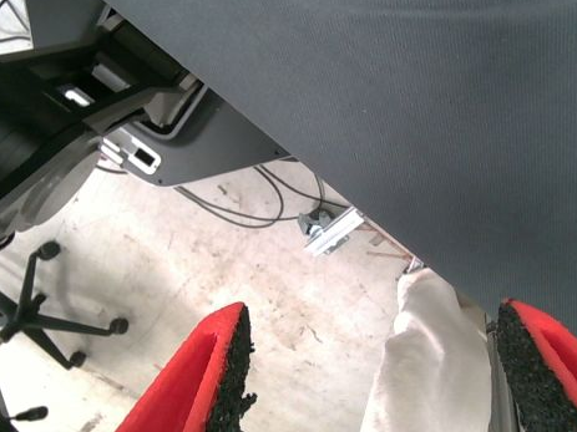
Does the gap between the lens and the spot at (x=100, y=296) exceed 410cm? No
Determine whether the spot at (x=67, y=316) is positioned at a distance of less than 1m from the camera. No
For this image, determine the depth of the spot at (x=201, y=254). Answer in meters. That's 1.75m.
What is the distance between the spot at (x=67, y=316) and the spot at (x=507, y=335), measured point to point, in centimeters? Best guess: 245cm.
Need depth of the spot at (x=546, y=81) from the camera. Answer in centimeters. Somewhere near 16cm.
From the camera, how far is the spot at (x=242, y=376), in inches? 3in from the camera.
